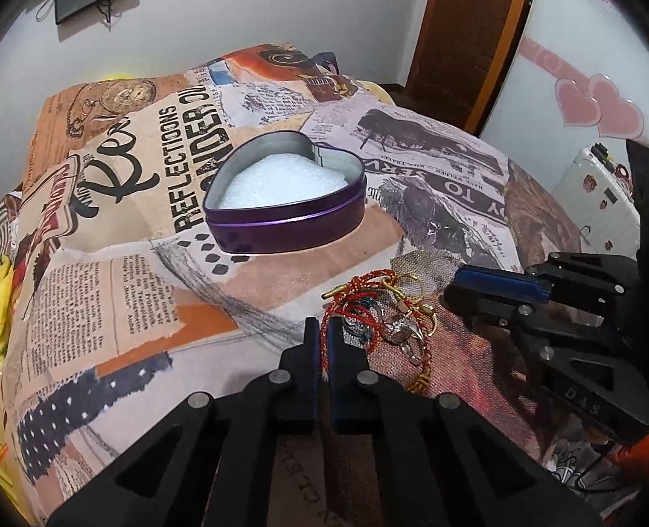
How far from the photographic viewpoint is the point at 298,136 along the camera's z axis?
184 mm

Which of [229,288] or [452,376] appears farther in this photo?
[229,288]

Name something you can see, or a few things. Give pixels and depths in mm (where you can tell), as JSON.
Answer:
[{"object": "open purple heart-shaped tin", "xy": [286, 228], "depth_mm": 142}, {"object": "printed bedspread", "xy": [110, 283], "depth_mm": 108}, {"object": "red braided cord", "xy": [324, 348]}]

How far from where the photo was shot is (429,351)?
121 mm

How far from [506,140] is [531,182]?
95.1 cm

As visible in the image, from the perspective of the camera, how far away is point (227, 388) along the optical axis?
0.294ft

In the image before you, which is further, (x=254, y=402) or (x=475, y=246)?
(x=475, y=246)

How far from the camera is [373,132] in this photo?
0.815 ft

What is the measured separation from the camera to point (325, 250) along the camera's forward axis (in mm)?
157

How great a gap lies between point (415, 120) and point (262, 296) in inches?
10.95

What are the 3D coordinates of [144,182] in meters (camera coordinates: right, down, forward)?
(-0.164, -0.073, 0.189)

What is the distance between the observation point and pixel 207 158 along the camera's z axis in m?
0.216

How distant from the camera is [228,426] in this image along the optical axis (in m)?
0.062

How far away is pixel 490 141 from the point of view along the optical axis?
95.1 centimetres

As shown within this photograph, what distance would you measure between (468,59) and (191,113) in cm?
190.2

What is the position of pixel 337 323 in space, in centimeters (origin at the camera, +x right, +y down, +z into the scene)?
(0.6, 2.6, 11.2)

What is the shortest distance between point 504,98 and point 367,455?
1299 mm

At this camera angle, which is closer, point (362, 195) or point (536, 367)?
point (536, 367)
